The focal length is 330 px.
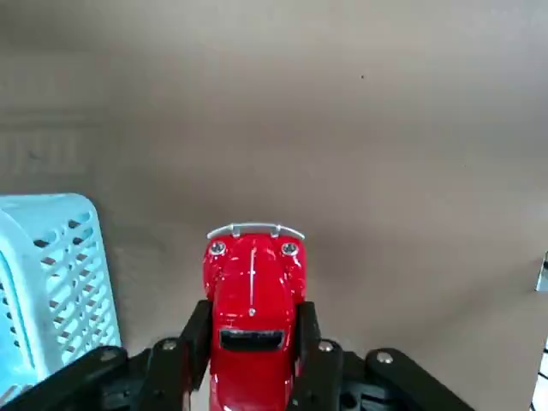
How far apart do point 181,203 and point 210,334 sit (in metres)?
0.299

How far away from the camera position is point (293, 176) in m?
0.407

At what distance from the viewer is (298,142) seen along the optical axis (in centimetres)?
39.7

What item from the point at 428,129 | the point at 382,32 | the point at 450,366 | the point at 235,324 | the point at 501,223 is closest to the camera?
the point at 235,324

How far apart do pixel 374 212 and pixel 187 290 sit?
10.42 inches

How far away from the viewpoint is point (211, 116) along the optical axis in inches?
15.22

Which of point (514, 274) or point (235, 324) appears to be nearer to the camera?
point (235, 324)

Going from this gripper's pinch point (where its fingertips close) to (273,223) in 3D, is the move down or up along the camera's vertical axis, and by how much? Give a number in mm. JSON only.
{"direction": "up", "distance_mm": 33}

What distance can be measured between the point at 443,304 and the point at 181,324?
0.363m

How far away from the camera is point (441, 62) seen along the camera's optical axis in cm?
37.8

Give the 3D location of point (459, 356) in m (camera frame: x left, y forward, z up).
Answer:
(-0.268, 0.479, -0.213)

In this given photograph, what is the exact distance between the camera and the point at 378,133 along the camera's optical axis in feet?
1.300

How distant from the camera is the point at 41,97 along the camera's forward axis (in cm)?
37.6

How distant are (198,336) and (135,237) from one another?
338mm

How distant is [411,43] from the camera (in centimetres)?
37.2

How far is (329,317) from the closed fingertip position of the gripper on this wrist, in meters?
0.327

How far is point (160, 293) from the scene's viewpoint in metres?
0.442

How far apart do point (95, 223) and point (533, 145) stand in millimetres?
543

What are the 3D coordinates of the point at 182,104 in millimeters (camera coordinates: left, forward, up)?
(107, 383, 123)

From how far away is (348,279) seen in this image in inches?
17.46

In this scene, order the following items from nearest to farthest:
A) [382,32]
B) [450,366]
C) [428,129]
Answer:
[382,32] < [428,129] < [450,366]

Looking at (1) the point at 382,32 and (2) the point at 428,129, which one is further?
(2) the point at 428,129

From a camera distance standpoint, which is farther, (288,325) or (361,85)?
(361,85)

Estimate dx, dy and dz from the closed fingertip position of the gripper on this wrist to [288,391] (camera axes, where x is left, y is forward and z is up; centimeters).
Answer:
(-1.4, -2.4, -2.2)

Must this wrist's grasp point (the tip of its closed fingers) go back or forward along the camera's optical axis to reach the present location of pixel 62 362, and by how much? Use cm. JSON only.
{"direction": "forward", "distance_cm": 12.7}

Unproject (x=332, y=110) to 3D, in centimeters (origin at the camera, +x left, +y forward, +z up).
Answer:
(-6.7, 38.8, 11.7)

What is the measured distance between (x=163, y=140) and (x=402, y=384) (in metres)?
0.370
